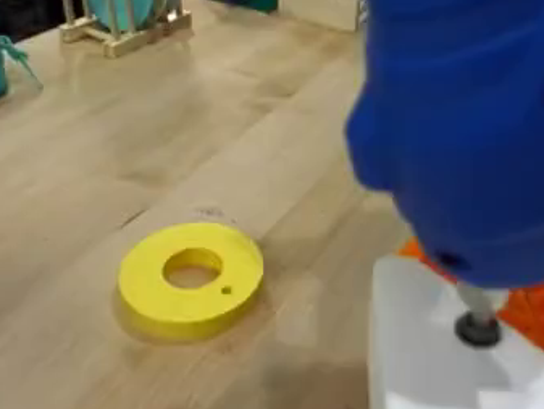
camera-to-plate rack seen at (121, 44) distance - 672mm.
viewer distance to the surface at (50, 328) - 370mm.
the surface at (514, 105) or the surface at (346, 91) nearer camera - The surface at (514, 105).
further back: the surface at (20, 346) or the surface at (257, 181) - The surface at (257, 181).
